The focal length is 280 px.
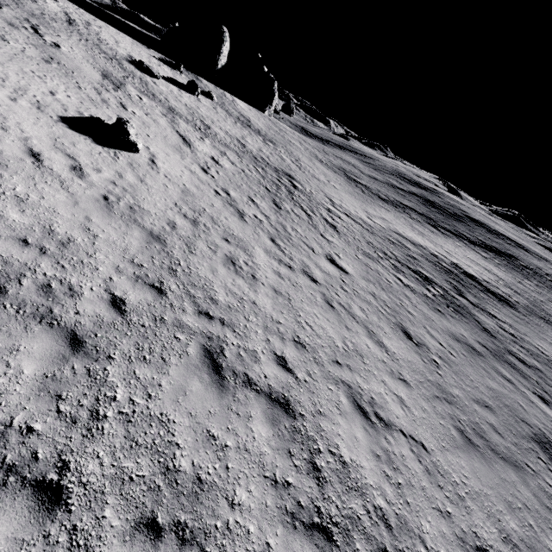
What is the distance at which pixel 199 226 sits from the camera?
1016 centimetres

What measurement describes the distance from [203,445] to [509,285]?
3513 cm

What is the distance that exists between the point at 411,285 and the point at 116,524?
17.6m

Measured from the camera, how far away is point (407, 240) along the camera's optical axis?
88.8ft

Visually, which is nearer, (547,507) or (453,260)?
(547,507)

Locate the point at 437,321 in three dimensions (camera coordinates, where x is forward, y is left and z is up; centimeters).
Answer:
(1473, -863, -242)

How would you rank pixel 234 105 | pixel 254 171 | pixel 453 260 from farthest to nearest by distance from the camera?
pixel 234 105 > pixel 453 260 > pixel 254 171

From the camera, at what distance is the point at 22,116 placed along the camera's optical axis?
9.06 meters

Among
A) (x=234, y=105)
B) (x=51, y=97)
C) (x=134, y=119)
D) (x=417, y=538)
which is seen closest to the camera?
(x=417, y=538)

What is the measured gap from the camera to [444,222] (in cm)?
4384

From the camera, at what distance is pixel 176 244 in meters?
8.59

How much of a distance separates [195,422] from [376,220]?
27.2m

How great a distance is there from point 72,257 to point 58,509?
185 inches

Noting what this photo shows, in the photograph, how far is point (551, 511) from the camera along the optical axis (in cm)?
767

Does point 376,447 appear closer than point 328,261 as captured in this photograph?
Yes

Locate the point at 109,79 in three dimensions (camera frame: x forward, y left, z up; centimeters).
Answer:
(1697, 1021, 1206)

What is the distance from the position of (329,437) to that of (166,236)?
7.12m

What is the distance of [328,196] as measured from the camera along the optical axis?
26.9 metres

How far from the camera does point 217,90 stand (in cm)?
3934

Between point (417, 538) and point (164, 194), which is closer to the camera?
point (417, 538)

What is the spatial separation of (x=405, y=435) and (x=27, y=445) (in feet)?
26.2

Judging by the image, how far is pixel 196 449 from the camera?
4.66 metres

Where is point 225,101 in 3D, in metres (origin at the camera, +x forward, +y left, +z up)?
(37.34, 6.83, 23.63)
